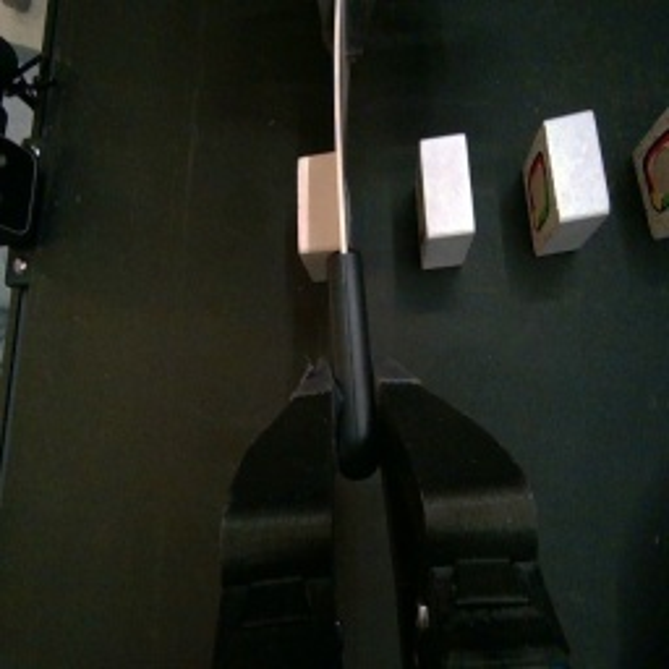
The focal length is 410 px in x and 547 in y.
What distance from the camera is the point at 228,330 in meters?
0.23

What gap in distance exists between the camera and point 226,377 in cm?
22.1

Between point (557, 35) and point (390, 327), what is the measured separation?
155 mm

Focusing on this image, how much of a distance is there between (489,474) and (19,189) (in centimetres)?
29.2

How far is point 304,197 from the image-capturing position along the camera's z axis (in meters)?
0.19

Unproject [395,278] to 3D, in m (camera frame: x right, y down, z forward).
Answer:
(0.033, -0.023, 0.215)

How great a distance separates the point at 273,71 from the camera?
0.813ft

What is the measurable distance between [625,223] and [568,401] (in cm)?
7.4

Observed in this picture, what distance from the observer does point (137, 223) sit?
0.24 metres

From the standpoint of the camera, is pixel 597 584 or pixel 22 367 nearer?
pixel 597 584

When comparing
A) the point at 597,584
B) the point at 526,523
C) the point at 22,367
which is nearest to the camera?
the point at 526,523

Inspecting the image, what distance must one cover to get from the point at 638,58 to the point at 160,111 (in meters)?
0.27

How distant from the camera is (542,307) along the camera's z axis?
0.20 metres

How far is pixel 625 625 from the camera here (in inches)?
6.89

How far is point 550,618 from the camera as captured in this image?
0.07 meters

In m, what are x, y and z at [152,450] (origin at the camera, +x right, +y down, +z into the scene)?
(-0.098, 0.047, 0.222)

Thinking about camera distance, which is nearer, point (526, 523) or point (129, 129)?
point (526, 523)

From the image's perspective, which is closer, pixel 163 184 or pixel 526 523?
pixel 526 523

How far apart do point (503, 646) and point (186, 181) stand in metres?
0.24

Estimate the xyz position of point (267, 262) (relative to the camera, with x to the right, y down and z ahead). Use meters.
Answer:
(-0.036, -0.031, 0.228)

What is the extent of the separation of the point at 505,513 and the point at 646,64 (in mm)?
236

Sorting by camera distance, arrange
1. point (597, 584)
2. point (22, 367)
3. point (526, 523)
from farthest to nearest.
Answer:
1. point (22, 367)
2. point (597, 584)
3. point (526, 523)

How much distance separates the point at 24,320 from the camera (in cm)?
24.8
